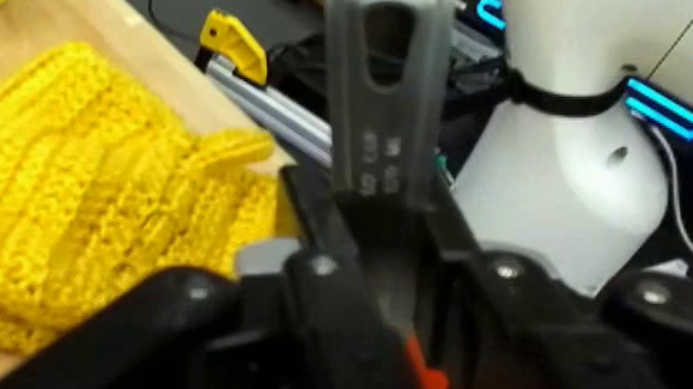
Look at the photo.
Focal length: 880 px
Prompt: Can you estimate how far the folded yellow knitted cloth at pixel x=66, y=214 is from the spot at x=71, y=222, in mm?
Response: 3 mm.

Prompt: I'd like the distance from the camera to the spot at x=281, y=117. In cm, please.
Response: 83.4 cm.

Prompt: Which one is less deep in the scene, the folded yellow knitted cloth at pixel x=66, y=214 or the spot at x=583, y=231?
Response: The folded yellow knitted cloth at pixel x=66, y=214.

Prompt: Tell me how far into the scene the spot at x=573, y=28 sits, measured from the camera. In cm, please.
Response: 47.3 cm.

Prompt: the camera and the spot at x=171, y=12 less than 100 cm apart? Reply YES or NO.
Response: NO.

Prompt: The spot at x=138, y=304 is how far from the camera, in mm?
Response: 114 mm.

